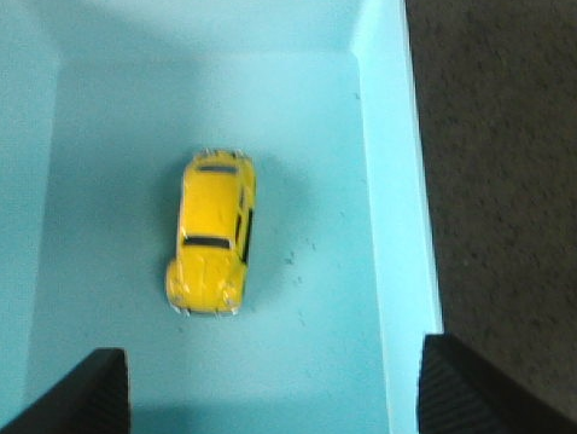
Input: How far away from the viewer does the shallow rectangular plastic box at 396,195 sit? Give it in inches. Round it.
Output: 13
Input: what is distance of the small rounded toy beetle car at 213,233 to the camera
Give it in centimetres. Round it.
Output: 34
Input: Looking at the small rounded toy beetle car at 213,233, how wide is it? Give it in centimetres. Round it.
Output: 4
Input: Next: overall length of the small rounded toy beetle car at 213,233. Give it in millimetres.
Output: 102
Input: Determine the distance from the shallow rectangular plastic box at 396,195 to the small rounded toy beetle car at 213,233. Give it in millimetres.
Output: 108
